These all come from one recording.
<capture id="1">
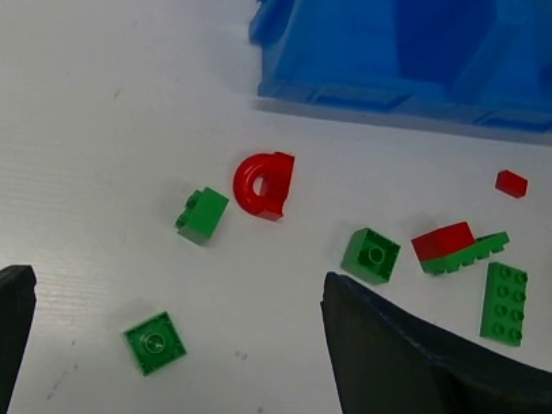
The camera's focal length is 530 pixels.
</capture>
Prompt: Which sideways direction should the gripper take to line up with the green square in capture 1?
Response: left

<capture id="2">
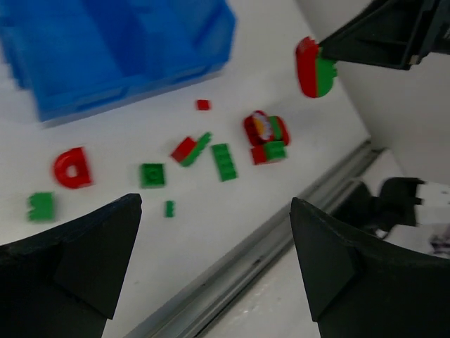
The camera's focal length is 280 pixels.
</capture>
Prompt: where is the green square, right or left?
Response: left

